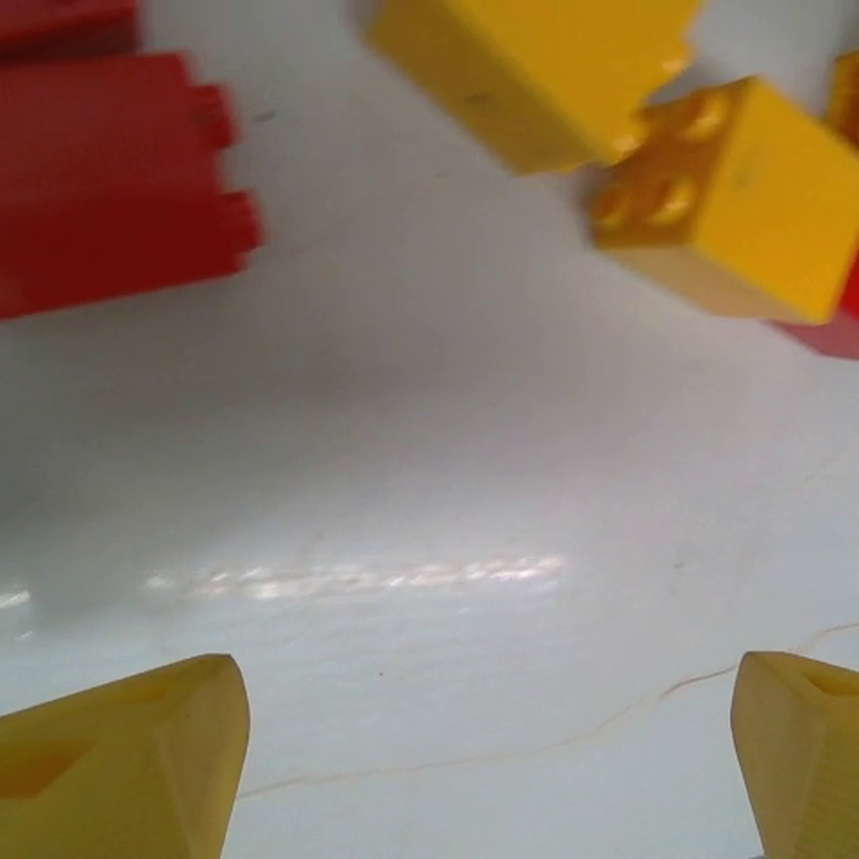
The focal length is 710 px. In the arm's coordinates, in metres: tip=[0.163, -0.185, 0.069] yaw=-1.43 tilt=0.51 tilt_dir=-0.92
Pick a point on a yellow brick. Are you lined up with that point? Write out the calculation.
Yellow brick: pixel (550, 81)
Spot straight below the gripper: (367, 552)
Offset right in the picture ≈ 0.022 m
Offset up in the picture ≈ 0.083 m
Picture right, in the arm's axes = (cos(yaw), sin(yaw)) = (cos(-1.43), sin(-1.43)) = (0.140, -0.990)
Picture up, in the arm's axes = (-sin(yaw), cos(yaw)) = (0.990, 0.140)
Move = offset right × picture right + offset up × picture up = 0.022 × (0.140, -0.990) + 0.083 × (0.990, 0.140) = (0.085, -0.010) m
Goal = tip + move = (0.163, -0.185) + (0.085, -0.010) = (0.248, -0.195) m
Length of the move = √(0.085² + (-0.010)²) = 0.086 m
Lined up (within 0.02 m)? 0.086 ≥ 0.02, so no
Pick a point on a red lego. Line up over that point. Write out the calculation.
Red lego: pixel (68, 178)
Spot straight below the gripper: (367, 552)
Offset right in the picture ≈ -0.044 m
Offset up in the picture ≈ 0.069 m
Picture right, in the arm's axes = (cos(yaw), sin(yaw)) = (cos(-1.43), sin(-1.43)) = (0.140, -0.990)
Picture up, in the arm's axes = (-sin(yaw), cos(yaw)) = (0.990, 0.140)
Move = offset right × picture right + offset up × picture up = -0.044 × (0.140, -0.990) + 0.069 × (0.990, 0.140) = (0.062, 0.053) m
Goal = tip + move = (0.163, -0.185) + (0.062, 0.053) = (0.225, -0.132) m
Length of the move = √(0.062² + 0.053²) = 0.082 m
Already lined up (within 0.02 m)? 0.082 ≥ 0.02, so no
